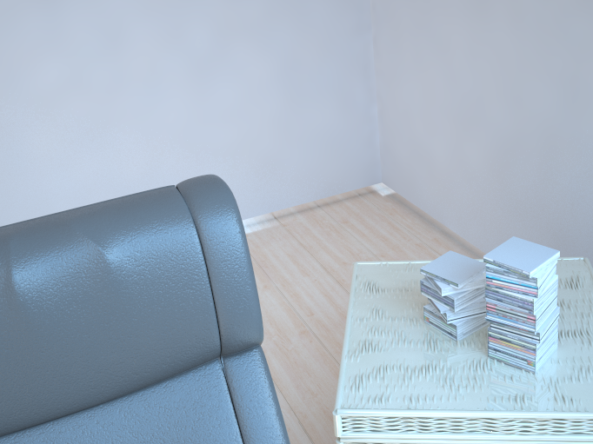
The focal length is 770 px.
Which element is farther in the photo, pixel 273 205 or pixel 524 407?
pixel 273 205

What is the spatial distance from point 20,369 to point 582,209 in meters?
2.13

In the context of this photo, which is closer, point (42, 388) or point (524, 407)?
point (42, 388)

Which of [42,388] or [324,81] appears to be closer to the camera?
[42,388]

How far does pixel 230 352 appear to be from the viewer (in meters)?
1.32

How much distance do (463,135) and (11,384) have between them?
2.51 metres

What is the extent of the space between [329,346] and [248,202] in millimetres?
1190

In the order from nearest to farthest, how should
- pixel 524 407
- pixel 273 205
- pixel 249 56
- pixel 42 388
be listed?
pixel 42 388
pixel 524 407
pixel 249 56
pixel 273 205

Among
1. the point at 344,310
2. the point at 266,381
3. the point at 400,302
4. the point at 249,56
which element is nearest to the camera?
the point at 266,381

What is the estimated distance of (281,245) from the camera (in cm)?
379

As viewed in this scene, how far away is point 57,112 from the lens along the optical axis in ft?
11.2

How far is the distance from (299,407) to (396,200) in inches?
66.5

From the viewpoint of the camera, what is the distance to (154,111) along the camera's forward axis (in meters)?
3.59

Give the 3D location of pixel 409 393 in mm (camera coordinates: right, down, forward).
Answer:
(279, 421, 1927)

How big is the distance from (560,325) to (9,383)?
148 centimetres

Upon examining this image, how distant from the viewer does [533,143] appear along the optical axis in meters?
2.90

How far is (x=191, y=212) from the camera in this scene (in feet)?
4.18

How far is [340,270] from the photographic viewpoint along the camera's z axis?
3.51 m

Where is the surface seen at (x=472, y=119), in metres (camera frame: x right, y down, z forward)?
(0.74, -0.43, 3.24)

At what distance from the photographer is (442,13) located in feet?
10.6

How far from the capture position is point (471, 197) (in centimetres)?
341

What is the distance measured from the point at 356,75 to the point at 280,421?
286 centimetres

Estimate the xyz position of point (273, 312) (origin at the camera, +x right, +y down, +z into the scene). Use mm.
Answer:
(-97, 378, 3256)
